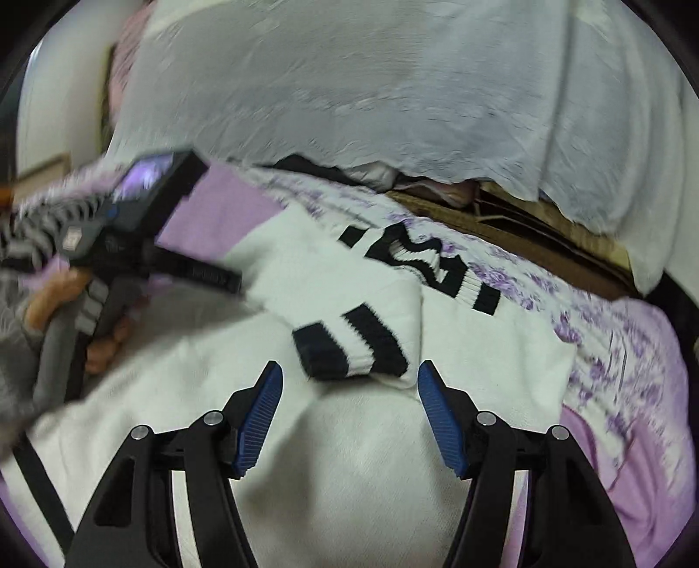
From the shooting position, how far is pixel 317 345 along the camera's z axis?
0.557ft

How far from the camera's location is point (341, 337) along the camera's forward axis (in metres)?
0.177

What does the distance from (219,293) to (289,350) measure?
0.292 feet

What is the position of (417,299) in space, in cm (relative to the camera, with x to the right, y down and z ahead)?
(5.9, 0.3, 23.8)

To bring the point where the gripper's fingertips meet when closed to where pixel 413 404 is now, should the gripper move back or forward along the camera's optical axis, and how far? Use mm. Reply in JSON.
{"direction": "forward", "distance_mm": 33}

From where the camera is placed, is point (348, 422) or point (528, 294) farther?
point (528, 294)

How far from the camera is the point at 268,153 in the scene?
611mm

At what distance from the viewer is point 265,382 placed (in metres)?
0.097

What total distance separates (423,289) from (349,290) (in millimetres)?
73

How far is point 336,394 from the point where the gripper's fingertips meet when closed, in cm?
4.1

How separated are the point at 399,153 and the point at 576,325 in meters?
0.452

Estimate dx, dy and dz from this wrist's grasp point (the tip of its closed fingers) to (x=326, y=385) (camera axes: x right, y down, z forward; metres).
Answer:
(-0.018, 0.020, 0.035)

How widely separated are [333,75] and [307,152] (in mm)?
208

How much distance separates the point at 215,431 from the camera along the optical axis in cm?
6.7

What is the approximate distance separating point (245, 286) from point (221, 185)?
1.128ft

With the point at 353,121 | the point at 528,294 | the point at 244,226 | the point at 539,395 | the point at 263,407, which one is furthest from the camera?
the point at 353,121

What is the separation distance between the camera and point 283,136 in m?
0.576

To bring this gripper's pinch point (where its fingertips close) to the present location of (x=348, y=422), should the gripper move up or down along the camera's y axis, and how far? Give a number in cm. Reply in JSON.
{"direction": "down", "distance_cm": 3.6}

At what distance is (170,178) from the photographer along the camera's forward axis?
0.134 meters

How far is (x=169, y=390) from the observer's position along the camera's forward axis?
0.438ft

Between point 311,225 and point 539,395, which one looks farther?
point 311,225

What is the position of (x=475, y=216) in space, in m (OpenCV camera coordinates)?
(0.262, -0.171, 0.513)

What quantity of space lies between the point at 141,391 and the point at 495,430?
191 millimetres

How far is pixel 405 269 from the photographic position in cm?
27.7

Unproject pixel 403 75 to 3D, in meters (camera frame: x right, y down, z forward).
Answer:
(0.105, -0.455, 0.407)

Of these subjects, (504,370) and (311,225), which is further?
(311,225)

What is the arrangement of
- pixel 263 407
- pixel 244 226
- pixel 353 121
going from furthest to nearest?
1. pixel 353 121
2. pixel 244 226
3. pixel 263 407
